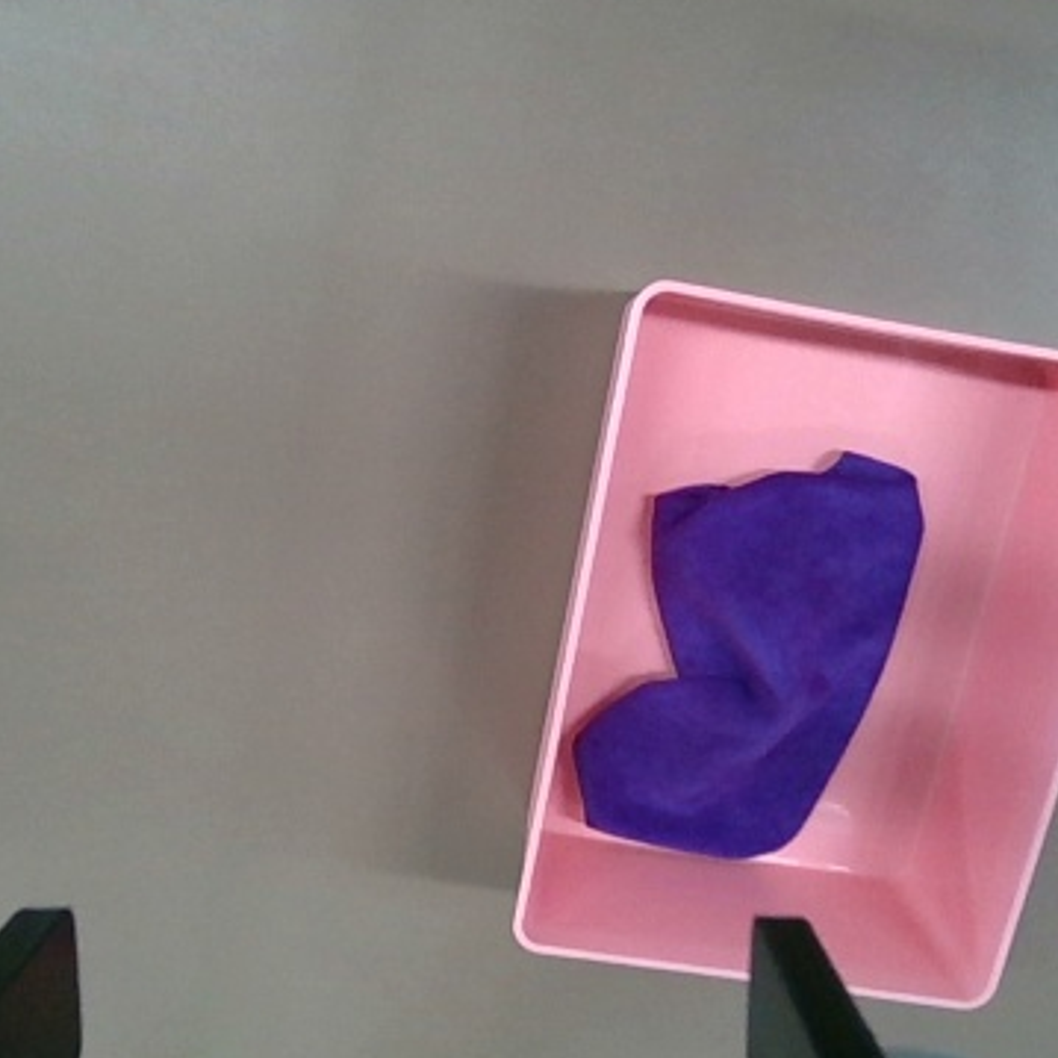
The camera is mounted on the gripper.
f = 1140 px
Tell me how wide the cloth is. 4.5 inches
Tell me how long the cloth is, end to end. 8.5 inches
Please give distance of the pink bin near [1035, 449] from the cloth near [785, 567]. 5.6 inches
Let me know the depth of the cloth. 22.5 inches
